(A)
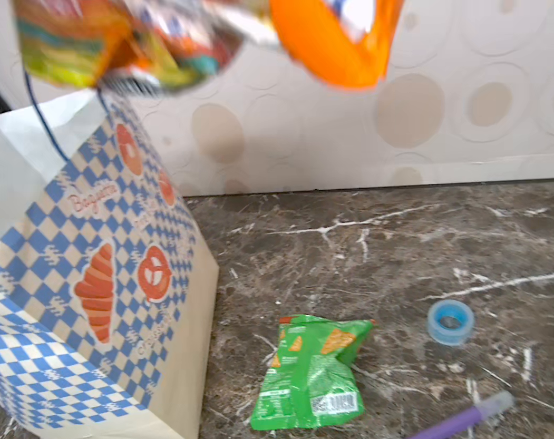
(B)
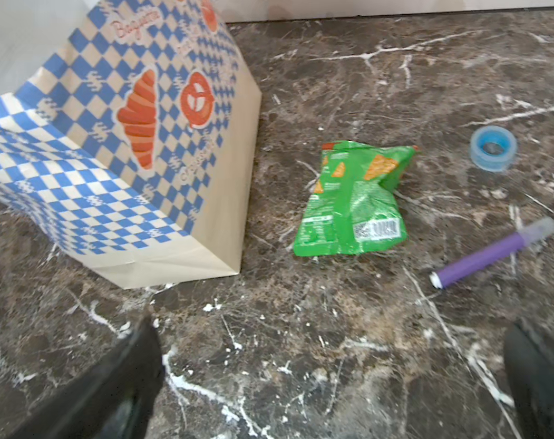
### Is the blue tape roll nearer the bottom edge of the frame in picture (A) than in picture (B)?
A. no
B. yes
B

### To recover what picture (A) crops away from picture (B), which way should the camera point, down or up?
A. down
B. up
A

